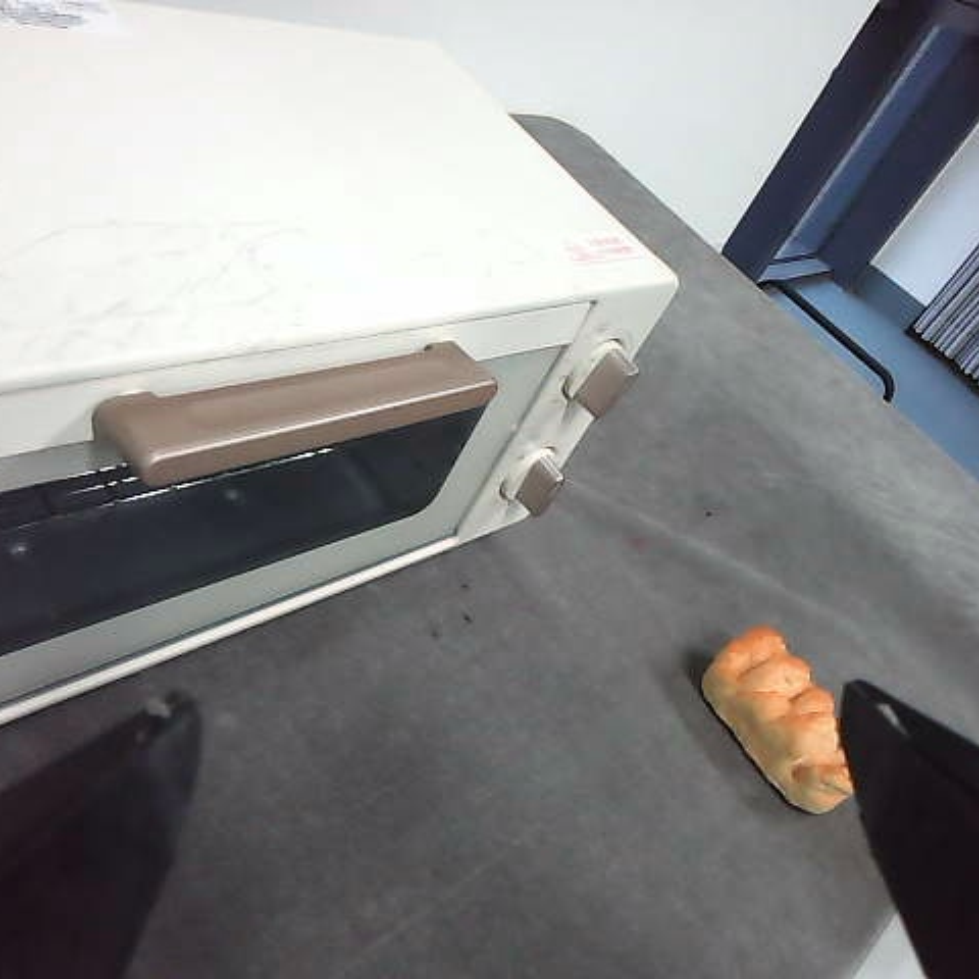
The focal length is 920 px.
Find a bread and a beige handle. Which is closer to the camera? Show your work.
Bread: at (759, 688), depth ~ 51.8 cm
Beige handle: at (184, 437), depth ~ 25.2 cm
Comparison: 25.2 < 51.8
Closer to the camera: beige handle
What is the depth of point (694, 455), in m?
0.73
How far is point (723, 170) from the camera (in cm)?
150.4
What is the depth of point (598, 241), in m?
0.42
